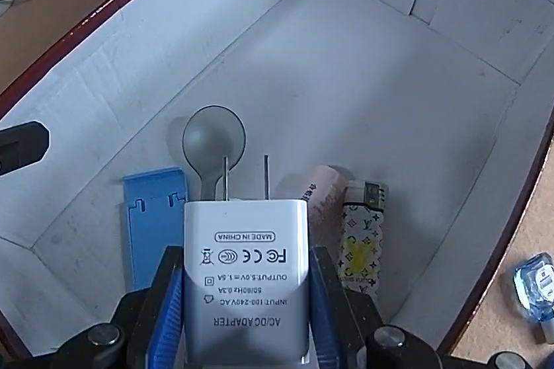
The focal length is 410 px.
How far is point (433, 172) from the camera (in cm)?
23.0
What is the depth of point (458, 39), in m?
0.266
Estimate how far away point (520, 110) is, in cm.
20.5
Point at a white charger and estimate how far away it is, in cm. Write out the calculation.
Pixel: (244, 250)
Edges: (184, 264), (308, 264)
Span in the image = 308 − 184 = 124 px
True span ≈ 3.3 cm
Distance = focal length × true span ÷ span in the image = 410 × 3.3 ÷ 124 = 10.9 cm
